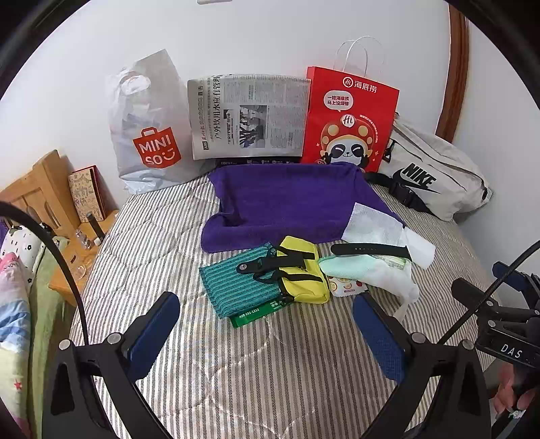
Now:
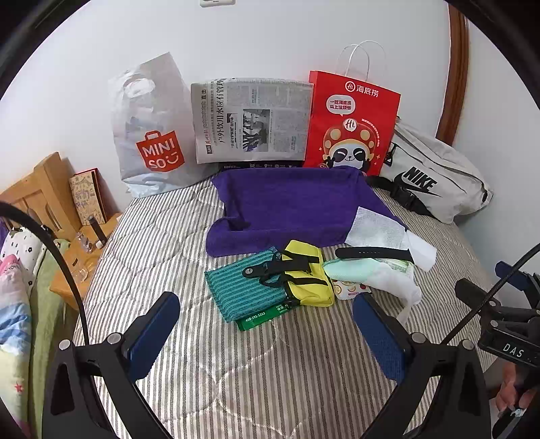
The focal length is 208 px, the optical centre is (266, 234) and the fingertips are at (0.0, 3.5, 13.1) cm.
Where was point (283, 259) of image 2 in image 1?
[278, 255]
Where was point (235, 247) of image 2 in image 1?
[230, 242]
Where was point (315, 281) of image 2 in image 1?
[310, 277]
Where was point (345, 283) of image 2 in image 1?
[340, 280]
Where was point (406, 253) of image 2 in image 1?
[404, 250]
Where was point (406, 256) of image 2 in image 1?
[403, 253]
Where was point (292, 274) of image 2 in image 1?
[286, 270]
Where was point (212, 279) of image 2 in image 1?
[206, 275]
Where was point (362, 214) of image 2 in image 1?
[359, 210]
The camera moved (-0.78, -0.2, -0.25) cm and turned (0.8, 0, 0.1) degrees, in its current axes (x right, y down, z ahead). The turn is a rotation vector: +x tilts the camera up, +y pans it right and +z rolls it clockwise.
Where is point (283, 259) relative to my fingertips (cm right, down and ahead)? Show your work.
Match in image 1: (278, 255)
Lens distortion: small
Without the rotation = (278, 255) rotated by (-0.8, 0, -0.1) degrees = (278, 258)
Disparity in x = 278 - 283 = -5 px, too small to triangulate
Estimated depth: about 29.2 cm
Right of the camera = (x - centre x) * depth / focal length = (283 - 266) * 29.2 / 208 = 2.4 cm
Down from the camera = (y - centre y) * depth / focal length = (259 - 234) * 29.2 / 208 = 3.5 cm
From the fingertips = (right, down, depth) - fingertips = (2.4, 3.5, 29.2) - (0.0, 3.5, 13.1) = (2.4, 0.0, 16.1) cm
Would closing now pinch that exact spot? no
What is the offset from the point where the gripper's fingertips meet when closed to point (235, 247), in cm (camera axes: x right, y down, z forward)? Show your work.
Match in image 1: (230, 242)
Lens distortion: small
Without the rotation = (230, 242) rotated by (-0.8, 0, -0.1) degrees = (230, 245)
Disparity in x = 230 - 235 = -5 px, too small to triangulate
Estimated depth: about 32.1 cm
Right of the camera = (x - centre x) * depth / focal length = (235 - 266) * 32.1 / 208 = -4.8 cm
Down from the camera = (y - centre y) * depth / focal length = (247 - 234) * 32.1 / 208 = 2.0 cm
From the fingertips = (right, down, depth) - fingertips = (-4.8, 2.0, 32.1) - (0.0, 3.5, 13.1) = (-4.8, -1.5, 19.0) cm
Would closing now pinch that exact spot? no
